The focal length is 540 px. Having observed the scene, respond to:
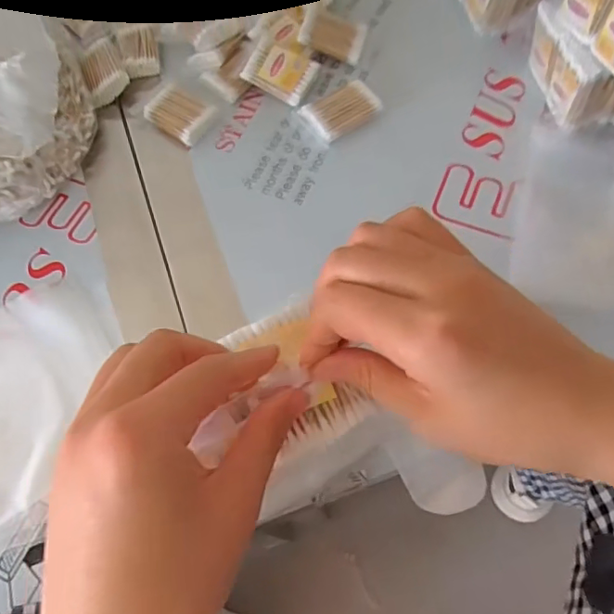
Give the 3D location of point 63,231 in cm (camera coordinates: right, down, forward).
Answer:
(-25.3, -7.8, 55.9)

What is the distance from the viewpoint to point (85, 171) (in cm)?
60.2

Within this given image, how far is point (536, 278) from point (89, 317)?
1.350 feet

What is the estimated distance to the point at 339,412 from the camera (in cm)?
24.8

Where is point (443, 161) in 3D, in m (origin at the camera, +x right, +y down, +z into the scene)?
(0.140, -0.148, 0.551)

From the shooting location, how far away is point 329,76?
61.4 centimetres

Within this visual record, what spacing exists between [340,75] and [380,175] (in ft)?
0.485

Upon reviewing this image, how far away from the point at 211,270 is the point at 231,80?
9.53 inches

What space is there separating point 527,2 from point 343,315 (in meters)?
0.544

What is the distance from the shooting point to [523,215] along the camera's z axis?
1.667ft

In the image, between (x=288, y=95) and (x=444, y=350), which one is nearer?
(x=444, y=350)

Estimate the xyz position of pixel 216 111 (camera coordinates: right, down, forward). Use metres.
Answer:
(-0.101, -0.217, 0.599)

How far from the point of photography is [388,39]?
24.10 inches

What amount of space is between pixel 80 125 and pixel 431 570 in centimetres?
76.6

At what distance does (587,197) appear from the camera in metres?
0.510

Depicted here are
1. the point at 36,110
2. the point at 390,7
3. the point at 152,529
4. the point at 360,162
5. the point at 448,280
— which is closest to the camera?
the point at 152,529

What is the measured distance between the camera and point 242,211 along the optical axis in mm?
548

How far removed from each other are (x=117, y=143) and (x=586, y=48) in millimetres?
487

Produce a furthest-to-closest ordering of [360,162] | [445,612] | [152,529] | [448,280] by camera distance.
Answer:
[445,612] > [360,162] > [448,280] > [152,529]

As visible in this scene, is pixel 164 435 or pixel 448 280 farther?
pixel 448 280

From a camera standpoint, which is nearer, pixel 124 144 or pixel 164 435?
pixel 164 435

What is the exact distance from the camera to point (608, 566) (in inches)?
8.24

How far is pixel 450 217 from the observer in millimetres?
521
